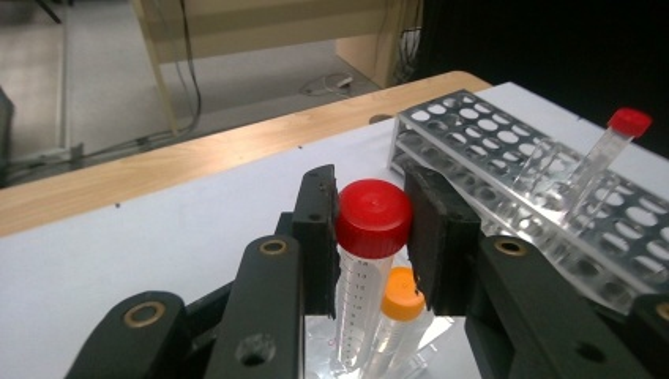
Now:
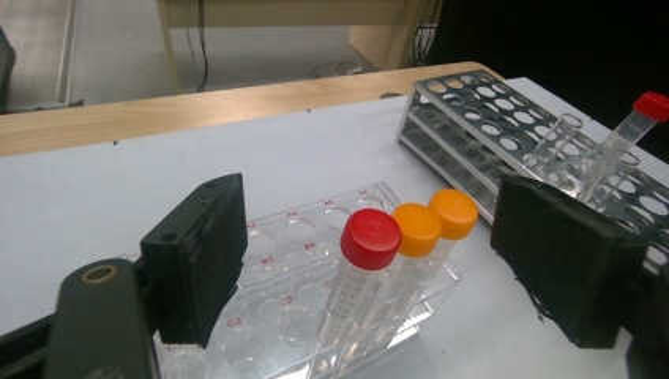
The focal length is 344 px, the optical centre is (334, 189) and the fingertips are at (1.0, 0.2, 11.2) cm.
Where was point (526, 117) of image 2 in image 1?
[510, 136]
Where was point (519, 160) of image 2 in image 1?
[506, 183]
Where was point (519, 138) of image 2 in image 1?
[505, 160]
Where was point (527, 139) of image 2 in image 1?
[512, 160]
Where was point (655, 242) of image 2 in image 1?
[645, 256]
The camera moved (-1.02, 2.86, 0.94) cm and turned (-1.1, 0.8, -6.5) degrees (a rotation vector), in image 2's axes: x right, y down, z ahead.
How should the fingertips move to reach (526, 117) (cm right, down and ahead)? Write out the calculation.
Match in image 1: (510, 136)
Lens distortion: small
With the camera's turn undone = (510, 136) rotated by (1.1, -0.8, 6.5) degrees = (510, 150)
Disparity in y = 150 − 117 = 33 px
Pixels from centre = 150 − 189 = -39 px
Depth = (focal length × move down − pixels from centre × move ahead) ÷ disparity = (344 × 2.86 − (-39) × 0.94) ÷ 33 = (983.84 − (-36.66)) ÷ 33 = 1020.5 ÷ 33 = 30.9 cm
Right of the camera ≈ 17.4 cm
Down from the camera ≈ -6.5 cm
Offset = (right, down, depth) − fingertips = (17.4, -6.5, 30.9) − (1.0, 0.2, 11.2) = (16.4, -6.7, 19.7) cm
Is that point where the fingertips would close? no
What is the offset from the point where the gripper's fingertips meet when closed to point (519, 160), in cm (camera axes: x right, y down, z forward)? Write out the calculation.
Match in image 1: (506, 183)
Lens distortion: small
With the camera's turn undone = (506, 183) rotated by (1.1, -0.8, 6.5) degrees = (500, 196)
Disparity in y = 196 − 160 = 36 px
Pixels from centre = 196 − 189 = 7 px
Depth = (focal length × move down − pixels from centre × move ahead) ÷ disparity = (344 × 2.86 − 7 × 0.94) ÷ 36 = (983.84 − 6.58) ÷ 36 = 977.26 ÷ 36 = 27.1 cm
Right of the camera = (x − centre x) × depth ÷ focal length = (519 − 334) × 27.1 ÷ 344 = 14.6 cm
Down from the camera = (y − centre y) × depth ÷ focal length = (160 − 189) × 27.1 ÷ 344 = -2.3 cm
Offset = (right, down, depth) − fingertips = (14.6, -2.3, 27.1) − (1.0, 0.2, 11.2) = (13.6, -2.5, 15.9) cm
Is that point where the fingertips would close? no
